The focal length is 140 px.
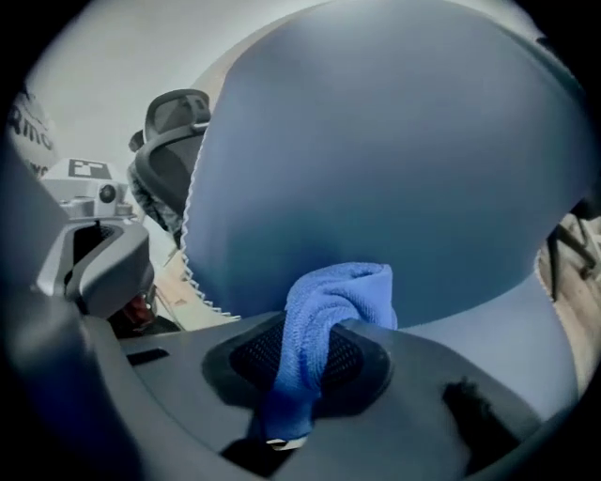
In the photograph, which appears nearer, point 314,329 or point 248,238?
point 314,329

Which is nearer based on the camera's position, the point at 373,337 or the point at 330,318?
the point at 373,337

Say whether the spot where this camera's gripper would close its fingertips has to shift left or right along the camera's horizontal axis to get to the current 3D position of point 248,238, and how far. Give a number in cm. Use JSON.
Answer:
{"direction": "left", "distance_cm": 4.7}

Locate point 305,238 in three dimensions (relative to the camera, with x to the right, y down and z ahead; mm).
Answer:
(3, -3, 133)

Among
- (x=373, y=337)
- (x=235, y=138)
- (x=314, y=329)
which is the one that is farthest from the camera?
(x=235, y=138)

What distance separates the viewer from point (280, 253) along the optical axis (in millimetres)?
138

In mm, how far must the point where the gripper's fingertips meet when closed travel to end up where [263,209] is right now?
92

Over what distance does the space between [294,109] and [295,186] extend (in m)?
0.079

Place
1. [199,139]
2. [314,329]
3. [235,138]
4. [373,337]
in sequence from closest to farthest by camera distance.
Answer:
[373,337] → [314,329] → [235,138] → [199,139]

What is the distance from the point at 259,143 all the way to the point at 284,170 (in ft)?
0.124

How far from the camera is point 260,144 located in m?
0.117

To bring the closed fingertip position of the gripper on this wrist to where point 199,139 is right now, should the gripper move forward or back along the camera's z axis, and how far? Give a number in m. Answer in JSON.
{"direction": "forward", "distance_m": 0.257}

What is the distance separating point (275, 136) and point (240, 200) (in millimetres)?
70

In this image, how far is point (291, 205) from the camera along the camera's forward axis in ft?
0.417

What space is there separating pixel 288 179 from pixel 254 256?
8.2 centimetres

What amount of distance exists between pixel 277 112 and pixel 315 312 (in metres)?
0.182

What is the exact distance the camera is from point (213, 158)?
4.66 inches

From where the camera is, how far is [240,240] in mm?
138

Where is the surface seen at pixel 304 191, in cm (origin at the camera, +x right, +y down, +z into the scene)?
(0.2, -4.5, 12.3)

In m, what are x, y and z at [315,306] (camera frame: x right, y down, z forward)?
(0.009, 0.045, 0.092)

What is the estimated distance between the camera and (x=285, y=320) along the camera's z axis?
0.095 metres

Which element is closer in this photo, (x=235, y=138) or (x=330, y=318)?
(x=330, y=318)

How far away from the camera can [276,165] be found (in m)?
0.121

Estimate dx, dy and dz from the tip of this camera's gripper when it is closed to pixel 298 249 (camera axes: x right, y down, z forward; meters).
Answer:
(0.003, -0.045, 0.029)

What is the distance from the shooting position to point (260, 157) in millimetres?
120

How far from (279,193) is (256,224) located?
0.121ft

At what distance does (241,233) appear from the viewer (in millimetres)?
136
